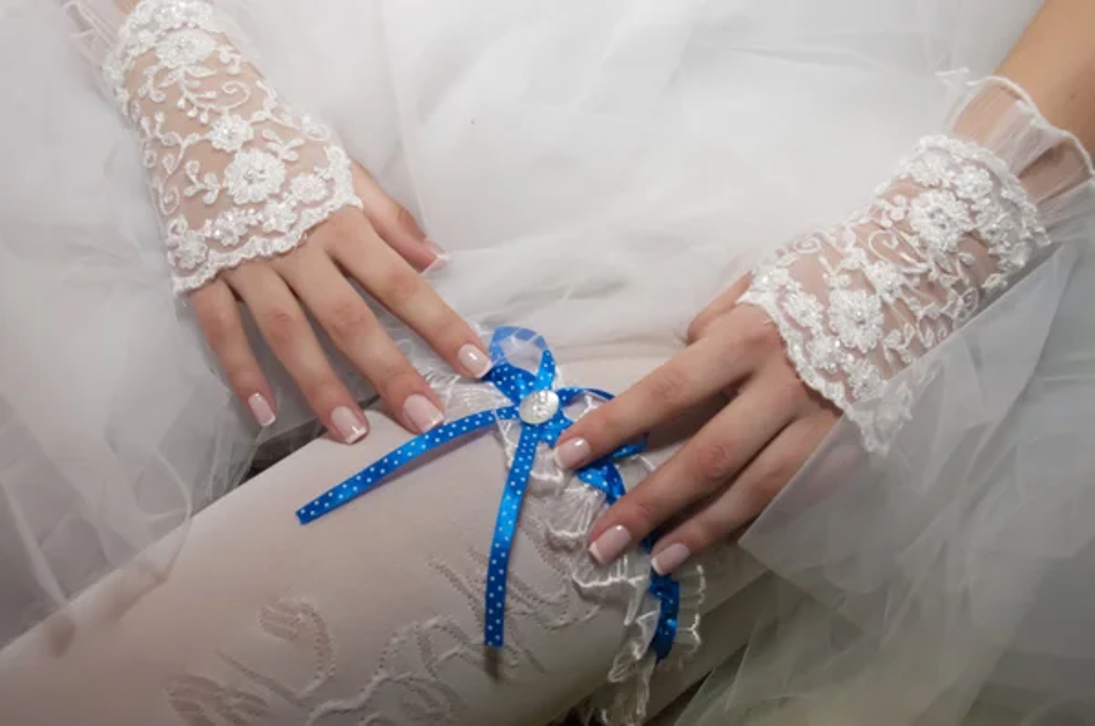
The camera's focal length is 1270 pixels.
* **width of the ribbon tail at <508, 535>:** 7 mm
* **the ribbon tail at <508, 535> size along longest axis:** 82 mm
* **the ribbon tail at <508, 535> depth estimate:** 466 mm
